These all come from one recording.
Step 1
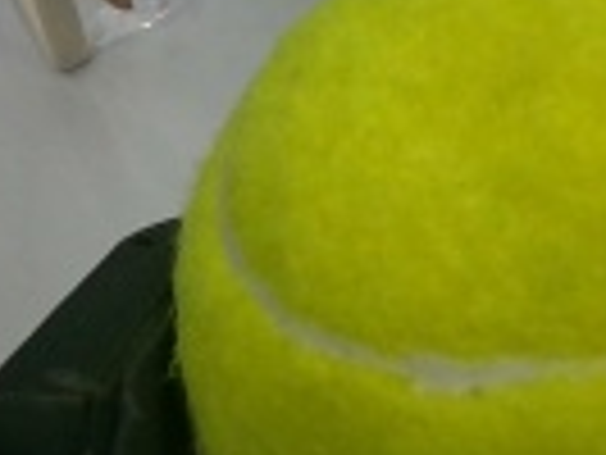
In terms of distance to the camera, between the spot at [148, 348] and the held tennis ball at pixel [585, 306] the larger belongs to the spot at [148, 348].
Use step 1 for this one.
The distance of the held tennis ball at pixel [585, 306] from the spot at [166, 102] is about 242 mm.
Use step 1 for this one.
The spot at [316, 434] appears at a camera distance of 61 mm.
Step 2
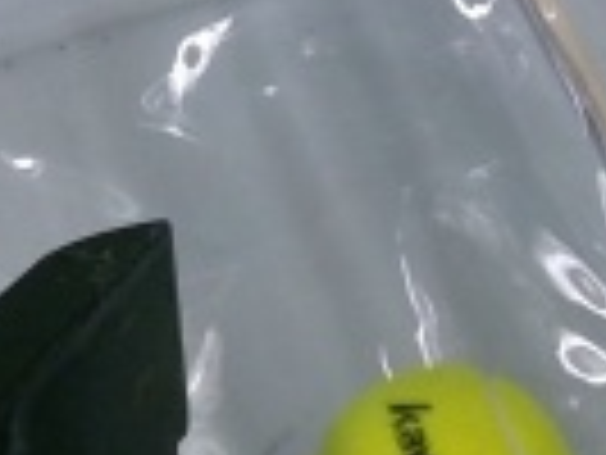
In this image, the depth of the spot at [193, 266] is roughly 333 mm.
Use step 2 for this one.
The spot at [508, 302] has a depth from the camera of 325 mm.
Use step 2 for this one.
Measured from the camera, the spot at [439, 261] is 331 mm away.
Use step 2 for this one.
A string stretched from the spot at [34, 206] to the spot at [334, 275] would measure 100 mm.
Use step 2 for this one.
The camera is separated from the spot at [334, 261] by 332 mm.
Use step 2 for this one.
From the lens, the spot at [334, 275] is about 331 mm away.
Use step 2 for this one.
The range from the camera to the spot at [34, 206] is 342 mm.
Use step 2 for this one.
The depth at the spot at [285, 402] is 315 mm.
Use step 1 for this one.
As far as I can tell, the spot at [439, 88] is 60 mm from the camera.
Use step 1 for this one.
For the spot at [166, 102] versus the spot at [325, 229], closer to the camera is the spot at [325, 229].
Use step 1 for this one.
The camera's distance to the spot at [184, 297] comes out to 73 mm.
